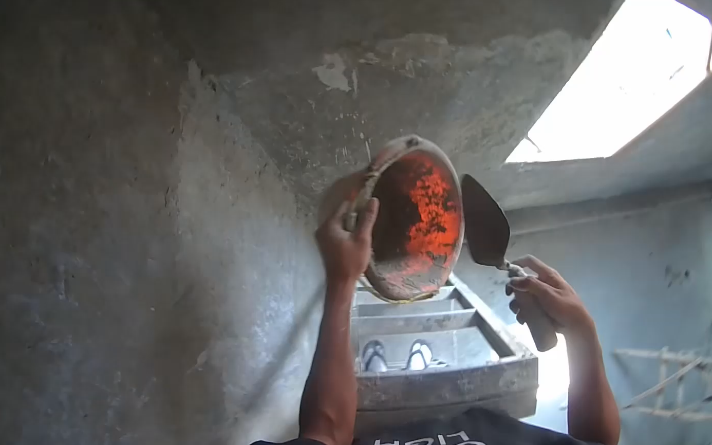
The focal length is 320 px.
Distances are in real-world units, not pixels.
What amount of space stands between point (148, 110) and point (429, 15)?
564mm

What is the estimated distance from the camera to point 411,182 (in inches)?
26.06

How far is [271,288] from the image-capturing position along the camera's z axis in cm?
106.0

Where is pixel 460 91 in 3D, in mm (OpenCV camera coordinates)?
(288, -364, 793)

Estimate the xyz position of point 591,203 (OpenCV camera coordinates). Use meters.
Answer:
(1.911, -0.133, 2.058)

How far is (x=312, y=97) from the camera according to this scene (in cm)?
79.0

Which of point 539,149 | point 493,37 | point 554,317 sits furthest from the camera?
point 539,149

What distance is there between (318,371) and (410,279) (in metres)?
0.259

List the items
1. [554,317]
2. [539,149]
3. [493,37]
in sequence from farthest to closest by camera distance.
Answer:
1. [539,149]
2. [493,37]
3. [554,317]

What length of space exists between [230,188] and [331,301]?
0.506 m

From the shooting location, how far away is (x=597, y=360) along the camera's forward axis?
0.310 metres

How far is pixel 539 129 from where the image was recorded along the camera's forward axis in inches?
53.19

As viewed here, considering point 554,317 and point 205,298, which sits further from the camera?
point 205,298

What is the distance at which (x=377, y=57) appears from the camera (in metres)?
0.657

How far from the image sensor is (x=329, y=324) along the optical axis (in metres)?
0.412

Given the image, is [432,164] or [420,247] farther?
[420,247]

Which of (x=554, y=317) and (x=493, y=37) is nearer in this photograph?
(x=554, y=317)

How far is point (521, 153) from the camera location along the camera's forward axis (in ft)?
4.476

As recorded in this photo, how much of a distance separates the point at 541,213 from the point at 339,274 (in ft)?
7.213

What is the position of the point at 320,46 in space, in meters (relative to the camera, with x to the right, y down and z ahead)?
(-0.081, -0.376, 0.602)

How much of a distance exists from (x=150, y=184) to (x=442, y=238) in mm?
576

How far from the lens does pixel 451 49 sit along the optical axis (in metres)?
0.630

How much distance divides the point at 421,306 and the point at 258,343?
1.538m
